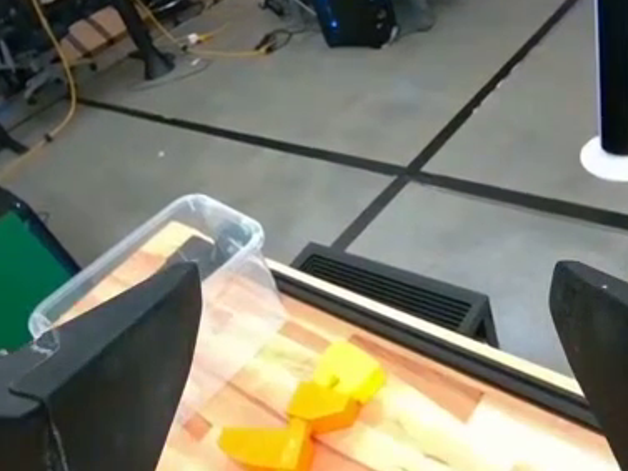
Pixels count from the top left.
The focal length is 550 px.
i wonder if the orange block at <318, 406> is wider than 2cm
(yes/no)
Yes
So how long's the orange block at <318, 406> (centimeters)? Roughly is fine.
About 7cm
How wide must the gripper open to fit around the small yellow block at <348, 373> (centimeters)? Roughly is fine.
About 7cm
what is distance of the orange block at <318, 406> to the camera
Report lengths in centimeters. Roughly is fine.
About 55cm
